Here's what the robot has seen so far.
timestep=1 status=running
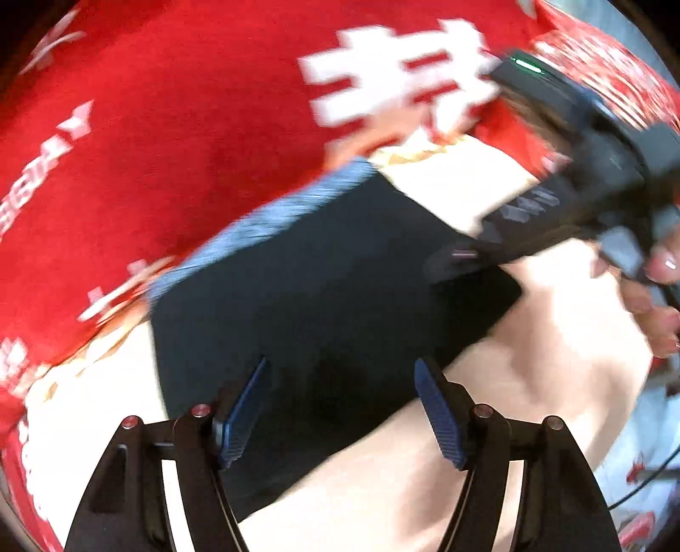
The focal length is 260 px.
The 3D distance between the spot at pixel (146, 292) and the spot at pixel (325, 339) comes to 0.202 m.
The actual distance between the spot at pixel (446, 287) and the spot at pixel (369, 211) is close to 0.099 m.
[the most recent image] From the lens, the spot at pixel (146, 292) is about 0.222 m away.
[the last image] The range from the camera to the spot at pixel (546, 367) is 0.178 m.
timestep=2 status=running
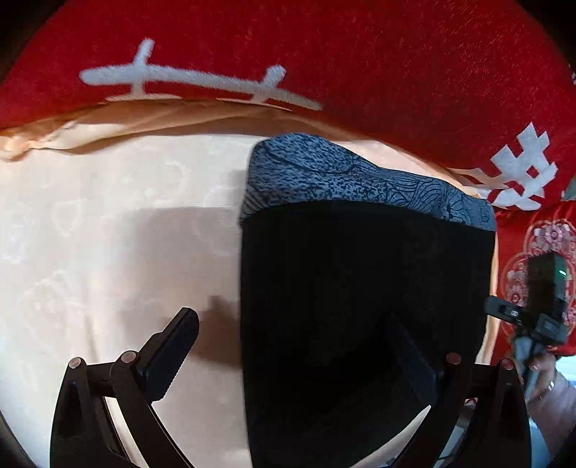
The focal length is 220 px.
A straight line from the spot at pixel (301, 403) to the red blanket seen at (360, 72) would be 0.172 m long.
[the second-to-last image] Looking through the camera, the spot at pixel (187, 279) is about 0.217 m away.
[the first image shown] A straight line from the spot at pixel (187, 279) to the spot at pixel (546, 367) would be 0.348 m long.
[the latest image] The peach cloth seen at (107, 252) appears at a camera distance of 0.122 m.
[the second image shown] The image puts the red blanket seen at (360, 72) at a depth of 0.089 m.
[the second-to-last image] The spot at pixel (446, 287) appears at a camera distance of 0.204 m.
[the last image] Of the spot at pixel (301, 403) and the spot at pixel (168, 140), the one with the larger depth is the spot at pixel (168, 140).
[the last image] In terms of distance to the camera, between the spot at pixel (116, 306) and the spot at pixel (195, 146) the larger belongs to the spot at pixel (195, 146).
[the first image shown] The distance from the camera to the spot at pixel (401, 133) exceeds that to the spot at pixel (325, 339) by 0.084 m.
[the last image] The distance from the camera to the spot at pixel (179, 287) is 0.138 m.
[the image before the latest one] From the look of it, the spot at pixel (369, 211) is 0.236 m from the camera.
